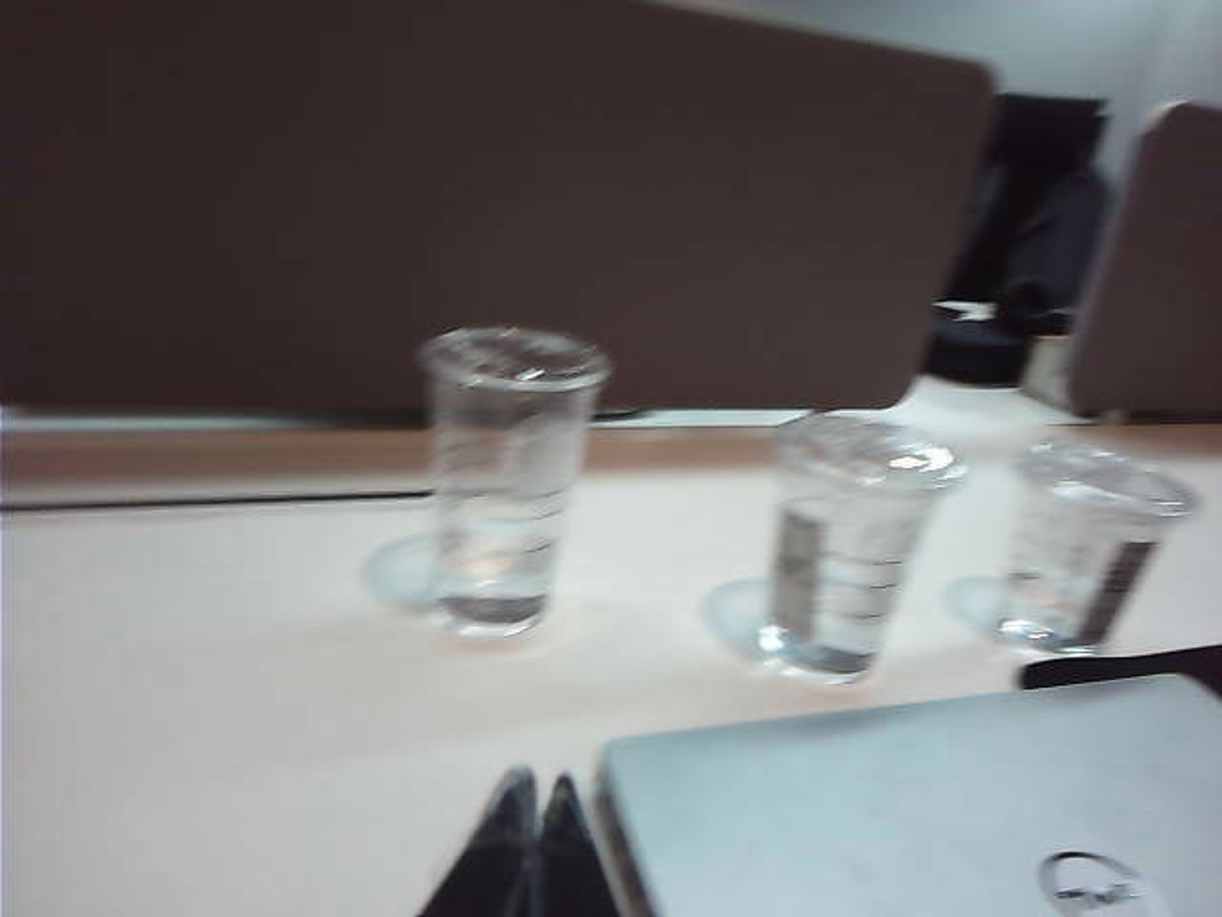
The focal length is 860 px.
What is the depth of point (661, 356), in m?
0.779
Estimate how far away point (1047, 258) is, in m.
2.132
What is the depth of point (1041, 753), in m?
0.397
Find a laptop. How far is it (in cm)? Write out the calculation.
Pixel: (281, 191)
Endpoints: (16, 205), (961, 205)
Size in the image = 961 − 16 = 945 px
Actual size ≈ 74.4 cm
Distance = focal length × actual size ÷ size in the image = 860 × 74.4 ÷ 945 = 67.7 cm
